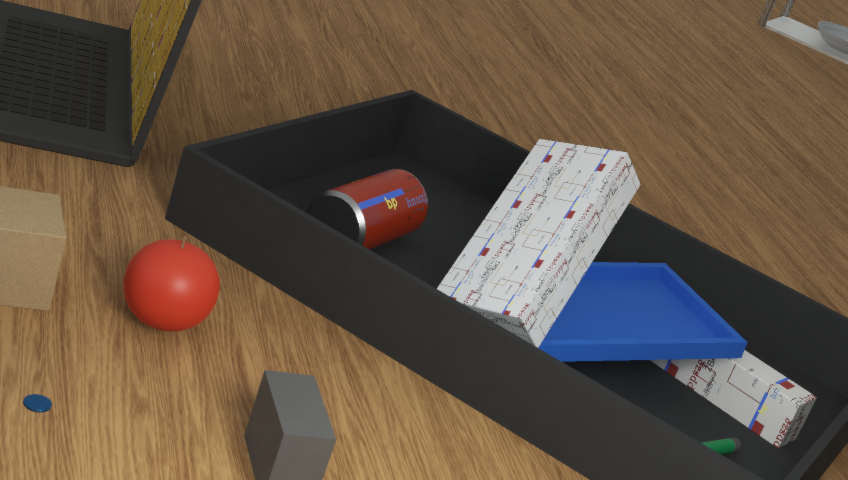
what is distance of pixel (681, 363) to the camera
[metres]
roughly 1.3 meters
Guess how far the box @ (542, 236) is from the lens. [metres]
roughly 1.2 meters
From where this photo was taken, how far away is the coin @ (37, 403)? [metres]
roughly 1.0 meters
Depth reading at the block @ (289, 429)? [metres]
roughly 1.0 meters
